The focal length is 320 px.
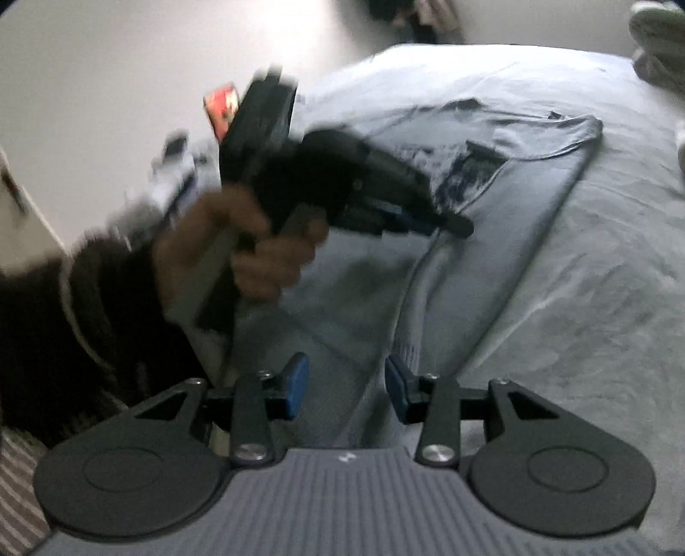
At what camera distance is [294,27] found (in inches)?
56.72

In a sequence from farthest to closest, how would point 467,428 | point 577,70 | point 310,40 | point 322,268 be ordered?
point 310,40 > point 577,70 > point 322,268 > point 467,428

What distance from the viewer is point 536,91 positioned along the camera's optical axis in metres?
0.478

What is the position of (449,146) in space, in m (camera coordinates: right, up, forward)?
(0.138, 0.188, 0.388)

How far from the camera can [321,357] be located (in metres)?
0.223

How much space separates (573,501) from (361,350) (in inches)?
7.19

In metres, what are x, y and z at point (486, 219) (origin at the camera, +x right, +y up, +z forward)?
(0.124, 0.059, 0.263)

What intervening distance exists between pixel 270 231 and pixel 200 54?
170.2 centimetres

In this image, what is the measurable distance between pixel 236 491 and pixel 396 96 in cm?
79.1

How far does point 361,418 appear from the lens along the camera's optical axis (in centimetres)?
17.9

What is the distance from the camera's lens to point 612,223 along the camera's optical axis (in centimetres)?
20.5

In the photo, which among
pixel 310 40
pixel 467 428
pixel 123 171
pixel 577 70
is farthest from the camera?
pixel 310 40

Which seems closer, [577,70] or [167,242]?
[167,242]

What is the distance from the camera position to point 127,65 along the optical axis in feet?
3.242

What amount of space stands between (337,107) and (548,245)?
701mm

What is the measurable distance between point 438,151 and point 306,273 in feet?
0.815

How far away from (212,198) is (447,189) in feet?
0.771

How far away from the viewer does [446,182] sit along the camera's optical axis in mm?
325

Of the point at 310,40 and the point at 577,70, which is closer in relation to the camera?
the point at 577,70

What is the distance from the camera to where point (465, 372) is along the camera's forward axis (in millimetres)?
178

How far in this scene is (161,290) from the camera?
8.16 inches

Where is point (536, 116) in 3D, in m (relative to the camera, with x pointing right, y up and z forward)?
(0.305, 0.273, 0.396)
